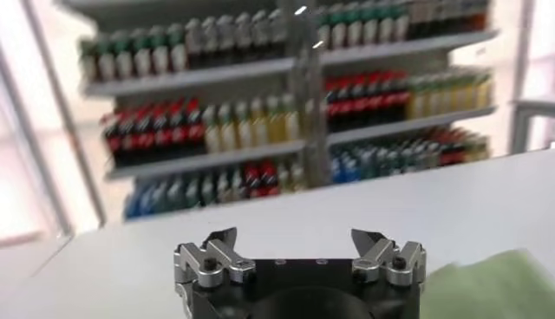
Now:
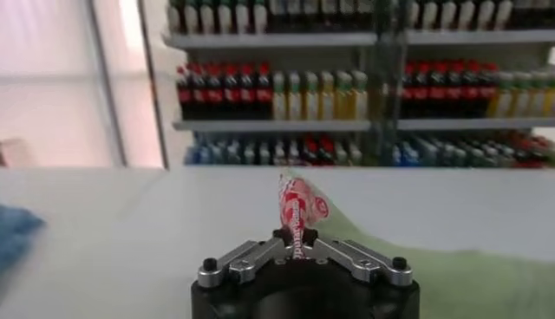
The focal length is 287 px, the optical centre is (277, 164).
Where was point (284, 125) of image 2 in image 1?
[222, 157]
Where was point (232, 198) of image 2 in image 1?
[144, 254]
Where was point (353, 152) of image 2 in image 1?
[295, 171]
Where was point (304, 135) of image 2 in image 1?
[246, 162]
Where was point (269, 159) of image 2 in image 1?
[212, 192]
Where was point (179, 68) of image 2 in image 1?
[104, 118]
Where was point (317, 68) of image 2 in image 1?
[247, 98]
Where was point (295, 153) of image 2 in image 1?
[238, 182]
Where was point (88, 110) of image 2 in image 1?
[12, 173]
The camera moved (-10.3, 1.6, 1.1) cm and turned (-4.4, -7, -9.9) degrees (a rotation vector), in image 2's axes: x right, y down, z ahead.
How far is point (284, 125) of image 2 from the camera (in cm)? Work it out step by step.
Same point in image 1: (222, 157)
Lens distortion: small
With the camera's turn undone = (222, 157) rotated by (4.4, 7, 9.9) degrees = (261, 129)
Parallax in x = 261 - 284 = -23 px
Pixels from centre = 261 - 277 = -16 px
Depth = (focal length * move right - pixels from centre * move ahead) / parallax = (287 * (-10.3) - (-16) * 1.1) / (-23) = (-2956.1 - (-17.6)) / (-23) = -2938.5 / (-23) = 127.8 cm
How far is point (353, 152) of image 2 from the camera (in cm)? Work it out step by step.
Same point in image 1: (295, 171)
Lens distortion: small
With the camera's turn undone = (295, 171) rotated by (4.4, 7, 9.9) degrees = (331, 155)
Parallax in x = 331 - 353 = -22 px
Pixels from centre = 331 - 277 = 54 px
Depth = (focal length * move right - pixels from centre * move ahead) / parallax = (287 * (-10.3) - 54 * 1.1) / (-22) = (-2956.1 - 59.4) / (-22) = -3015.5 / (-22) = 137.1 cm
